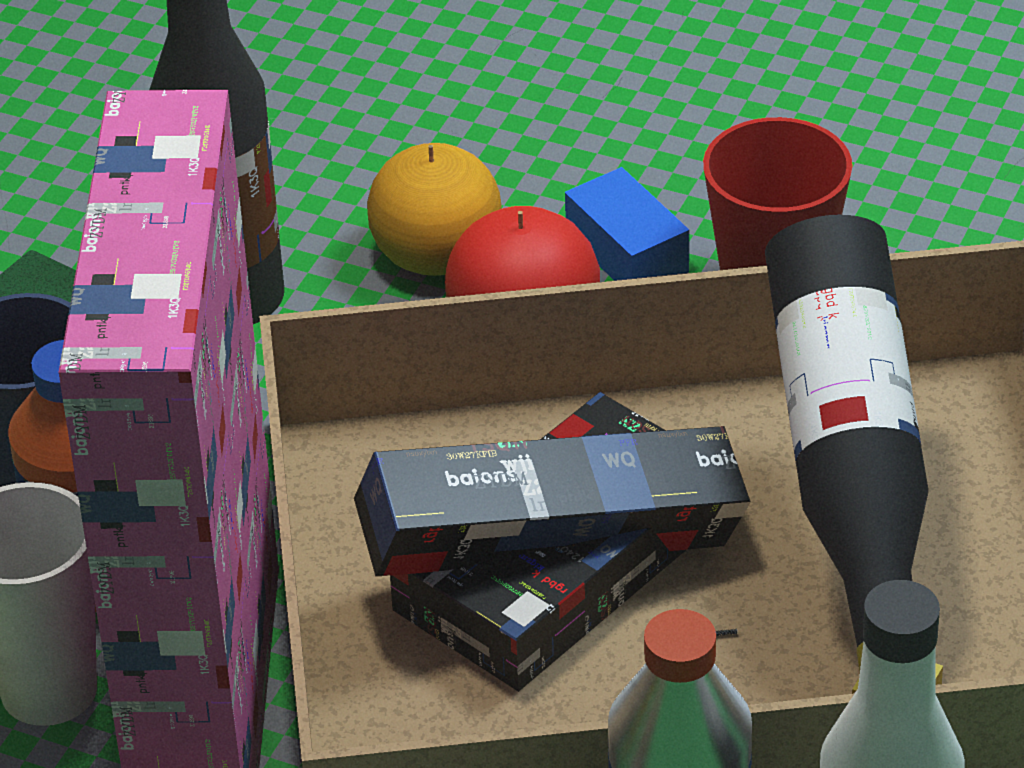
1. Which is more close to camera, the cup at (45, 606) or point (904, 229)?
The cup at (45, 606).
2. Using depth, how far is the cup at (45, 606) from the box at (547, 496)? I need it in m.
Roughly 0.25 m.
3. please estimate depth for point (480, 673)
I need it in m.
Roughly 1.71 m.
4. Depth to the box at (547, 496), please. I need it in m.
Roughly 1.70 m.
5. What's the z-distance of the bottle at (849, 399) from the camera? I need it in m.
Roughly 1.67 m.
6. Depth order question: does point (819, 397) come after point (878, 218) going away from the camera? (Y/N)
N.
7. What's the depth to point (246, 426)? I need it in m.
Roughly 1.63 m.
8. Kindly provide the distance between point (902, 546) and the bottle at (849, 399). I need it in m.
Roughly 0.07 m.
